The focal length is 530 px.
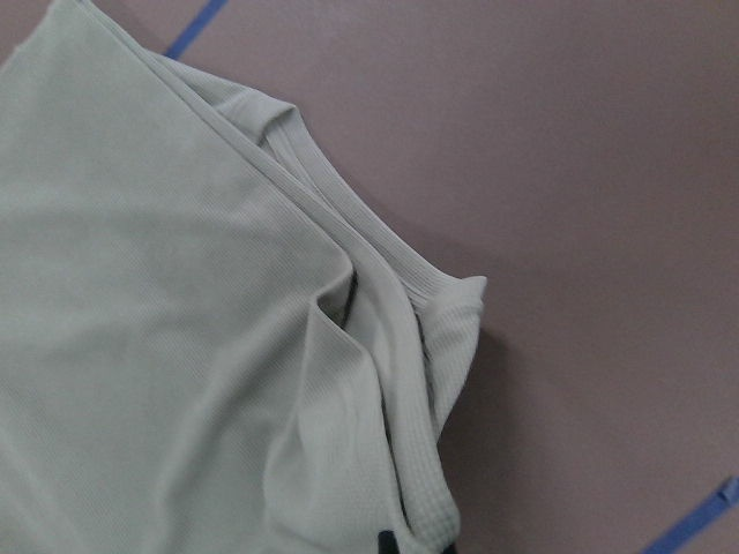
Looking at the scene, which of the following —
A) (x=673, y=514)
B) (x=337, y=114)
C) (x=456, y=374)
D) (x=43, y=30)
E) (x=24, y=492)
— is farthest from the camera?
(x=43, y=30)

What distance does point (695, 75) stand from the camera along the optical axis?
0.275m

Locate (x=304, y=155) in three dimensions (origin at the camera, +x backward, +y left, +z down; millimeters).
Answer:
(-314, 39, -71)

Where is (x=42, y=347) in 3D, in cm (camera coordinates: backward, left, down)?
(-34.9, 21.5, 4.8)

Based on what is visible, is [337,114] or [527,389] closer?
[527,389]

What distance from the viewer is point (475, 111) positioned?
29.6 centimetres

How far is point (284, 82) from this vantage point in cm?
32.6

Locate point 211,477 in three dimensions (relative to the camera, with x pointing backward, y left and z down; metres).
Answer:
(-0.310, 0.092, 0.117)

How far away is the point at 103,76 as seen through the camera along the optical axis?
1.148ft

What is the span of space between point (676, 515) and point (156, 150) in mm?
357

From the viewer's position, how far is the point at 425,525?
186 millimetres

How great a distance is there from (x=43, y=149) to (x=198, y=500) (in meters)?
0.252

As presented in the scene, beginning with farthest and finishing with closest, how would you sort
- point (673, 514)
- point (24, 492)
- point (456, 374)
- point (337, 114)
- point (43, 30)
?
point (43, 30), point (24, 492), point (337, 114), point (673, 514), point (456, 374)

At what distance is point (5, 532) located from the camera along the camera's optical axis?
0.341 m

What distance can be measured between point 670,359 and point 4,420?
406 mm

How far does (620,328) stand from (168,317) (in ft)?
0.844

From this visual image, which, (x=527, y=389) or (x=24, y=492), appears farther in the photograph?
(x=24, y=492)

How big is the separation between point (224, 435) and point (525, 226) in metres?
0.207

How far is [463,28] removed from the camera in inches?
11.70

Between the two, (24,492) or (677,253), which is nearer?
(677,253)

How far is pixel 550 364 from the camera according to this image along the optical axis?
0.285 metres

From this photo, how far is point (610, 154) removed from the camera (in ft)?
0.921

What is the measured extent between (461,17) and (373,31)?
0.166ft
